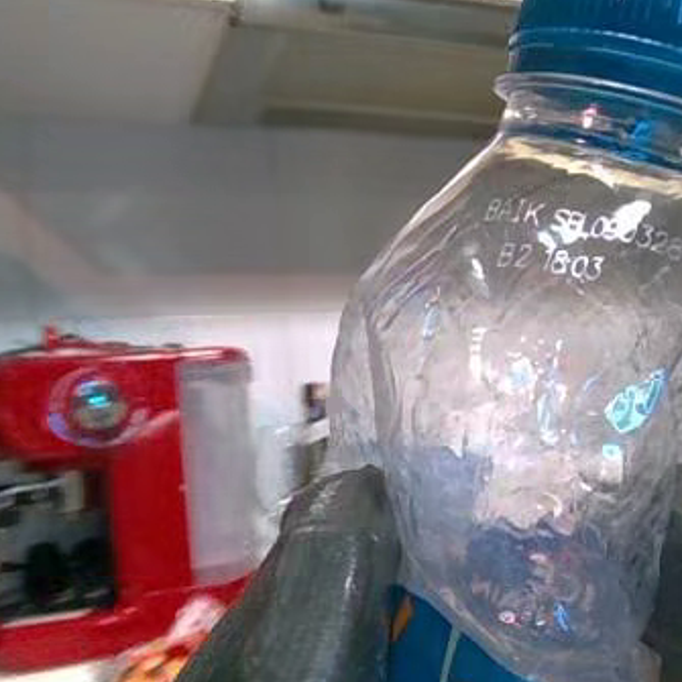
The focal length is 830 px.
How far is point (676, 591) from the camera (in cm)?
8.1
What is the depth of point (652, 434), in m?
0.085
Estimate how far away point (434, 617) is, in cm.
8.2
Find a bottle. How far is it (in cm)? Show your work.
Location: (532, 363)
Endpoints: (330, 405), (675, 463)
Size in pixels = √((675 − 330)² + (463 − 405)²) = 350 px
Actual size ≈ 3.8 cm
Distance = focal length × actual size ÷ size in pixels = 830 × 3.8 ÷ 350 = 9.0 cm
